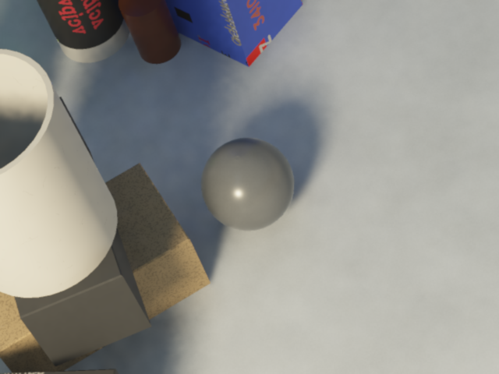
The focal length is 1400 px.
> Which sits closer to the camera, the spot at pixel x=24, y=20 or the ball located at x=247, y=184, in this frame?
The ball located at x=247, y=184.
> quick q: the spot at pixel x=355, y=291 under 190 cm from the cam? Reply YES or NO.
YES.
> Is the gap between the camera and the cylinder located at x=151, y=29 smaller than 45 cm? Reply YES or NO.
NO.
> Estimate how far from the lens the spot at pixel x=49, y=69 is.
97.2 cm.
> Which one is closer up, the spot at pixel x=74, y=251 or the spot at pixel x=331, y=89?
The spot at pixel x=74, y=251.
